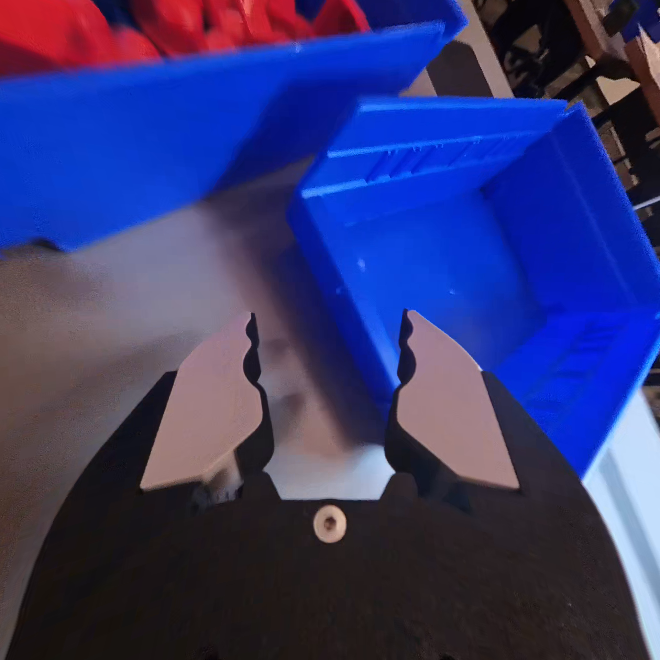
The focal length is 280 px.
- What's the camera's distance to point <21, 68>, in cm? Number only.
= 11.2
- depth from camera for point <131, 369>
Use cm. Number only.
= 15.1
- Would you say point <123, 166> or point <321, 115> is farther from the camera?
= point <321, 115>
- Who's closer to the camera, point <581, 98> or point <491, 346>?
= point <491, 346>
